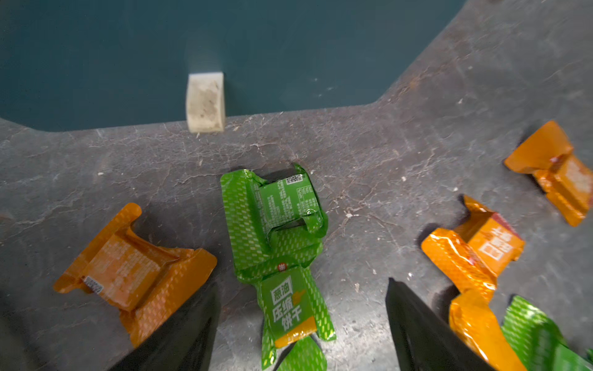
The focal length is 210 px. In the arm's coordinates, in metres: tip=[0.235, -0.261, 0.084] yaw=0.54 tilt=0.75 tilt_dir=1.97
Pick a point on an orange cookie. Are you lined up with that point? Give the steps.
Orange cookie: at (128, 266)
Where the gripper would land if lowered straight down: (289, 277)
Offset right in the picture: about -0.109 m
Offset up in the picture: about 0.008 m
Picture right, in the arm's axes = (cos(yaw), sin(yaw)) = (cos(0.54), sin(0.54)) = (0.858, 0.514)
Picture up, in the arm's axes = (-sin(yaw), cos(yaw)) = (-0.514, 0.858)
Move = offset right * picture right + offset up * picture up = -0.109 * (0.858, 0.514) + 0.008 * (-0.514, 0.858) = (-0.098, -0.049) m
Target = tip + move = (0.235, -0.261) + (-0.098, -0.049) = (0.137, -0.310) m
Distance to move = sqrt((-0.098)^2 + (-0.049)^2) = 0.110 m
Lined up (within 0.02 m)? 0.110 >= 0.02, so no
